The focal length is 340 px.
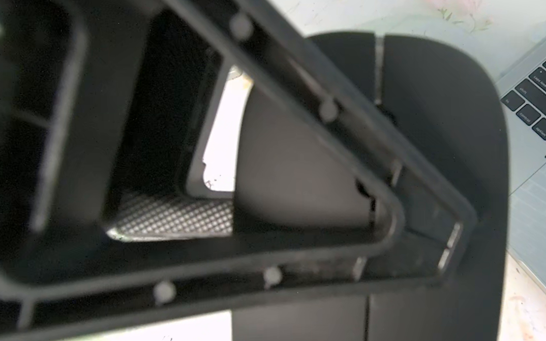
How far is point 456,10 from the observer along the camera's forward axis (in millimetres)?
360

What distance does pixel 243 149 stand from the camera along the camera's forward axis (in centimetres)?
6.3

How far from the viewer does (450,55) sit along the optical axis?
66mm

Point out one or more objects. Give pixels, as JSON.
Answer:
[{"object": "black mouse", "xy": [438, 123]}]

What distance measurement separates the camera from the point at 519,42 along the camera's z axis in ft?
1.052

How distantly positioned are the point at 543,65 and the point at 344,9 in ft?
0.747

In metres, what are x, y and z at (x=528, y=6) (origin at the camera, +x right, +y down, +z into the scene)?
(0.281, -0.171, 0.333)

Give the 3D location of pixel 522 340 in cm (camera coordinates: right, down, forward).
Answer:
(19.2, 12.3, 22.6)

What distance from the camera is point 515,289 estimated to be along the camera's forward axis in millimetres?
239

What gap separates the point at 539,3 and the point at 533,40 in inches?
1.98

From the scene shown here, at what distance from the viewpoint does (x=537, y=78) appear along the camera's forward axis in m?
0.296

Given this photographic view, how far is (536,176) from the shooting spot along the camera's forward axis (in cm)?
26.3

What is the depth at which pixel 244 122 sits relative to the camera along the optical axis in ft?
0.208
